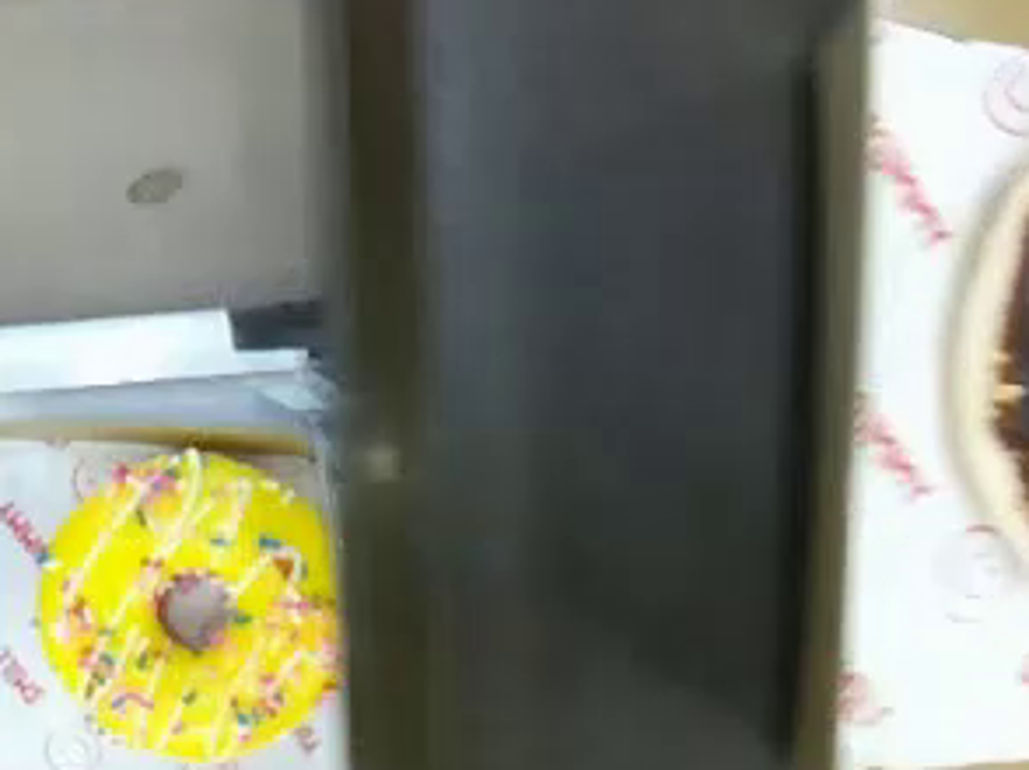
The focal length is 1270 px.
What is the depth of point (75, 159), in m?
0.370
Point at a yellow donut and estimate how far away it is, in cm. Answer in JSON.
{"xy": [190, 572], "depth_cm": 36.3}
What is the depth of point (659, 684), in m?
0.242
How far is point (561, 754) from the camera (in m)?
0.243
